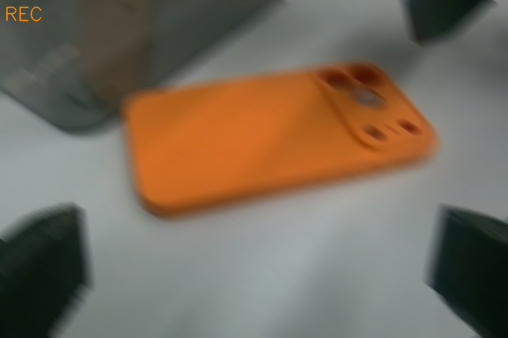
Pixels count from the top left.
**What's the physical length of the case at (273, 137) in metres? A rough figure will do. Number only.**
0.15

